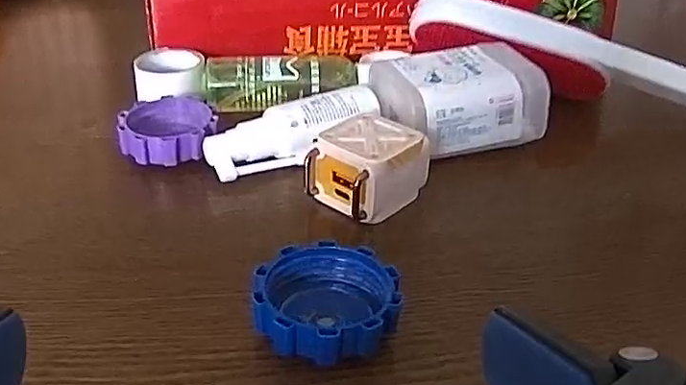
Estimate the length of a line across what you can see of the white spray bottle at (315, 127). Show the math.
Actual size ≈ 9.8 cm
Edge pixels: (205, 160), (380, 109)
Size in the image = √((380 − 205)² + (160 − 109)²) = 182 px
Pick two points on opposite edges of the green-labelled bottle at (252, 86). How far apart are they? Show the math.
Actual size ≈ 9.8 cm
Edge pixels: (192, 89), (357, 82)
Size in the image = √((357 − 192)² + (89 − 82)²) = 165 px
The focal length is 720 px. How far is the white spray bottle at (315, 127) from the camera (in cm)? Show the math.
Depth = focal length × actual size ÷ size in the image = 720 × 9.8 ÷ 182 = 38.8 cm
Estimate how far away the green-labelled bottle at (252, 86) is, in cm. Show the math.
Depth = focal length × actual size ÷ size in the image = 720 × 9.8 ÷ 165 = 42.8 cm
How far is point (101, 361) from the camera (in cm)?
25.0
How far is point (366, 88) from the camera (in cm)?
39.0
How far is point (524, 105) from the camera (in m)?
0.36
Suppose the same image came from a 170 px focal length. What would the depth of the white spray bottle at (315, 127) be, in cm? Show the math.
Depth = focal length × actual size ÷ size in the image = 170 × 9.8 ÷ 182 = 9.2 cm
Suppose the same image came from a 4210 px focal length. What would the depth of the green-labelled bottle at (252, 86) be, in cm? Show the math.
Depth = focal length × actual size ÷ size in the image = 4210 × 9.8 ÷ 165 = 250.0 cm
